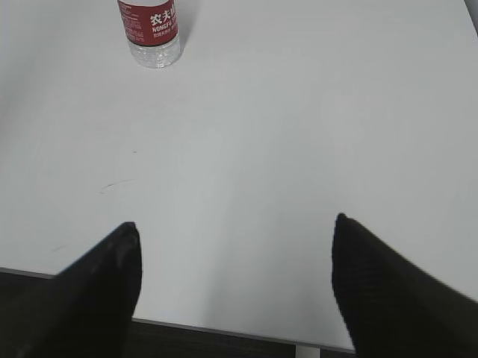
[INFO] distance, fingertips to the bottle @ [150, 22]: 36.4 centimetres
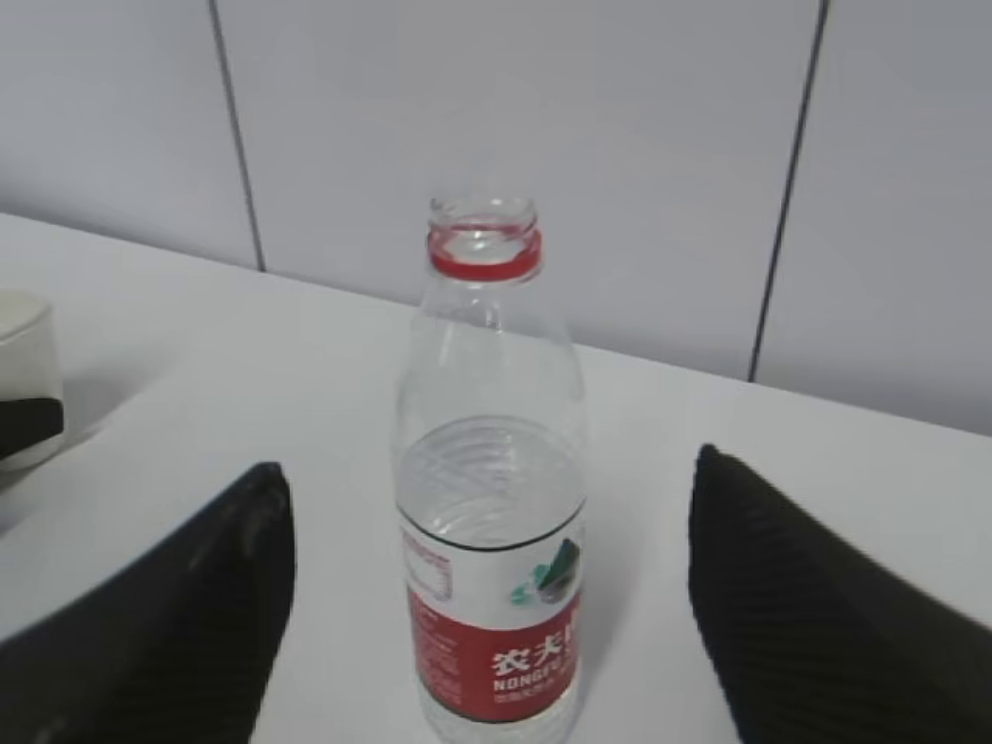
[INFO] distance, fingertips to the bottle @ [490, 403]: 9.6 centimetres
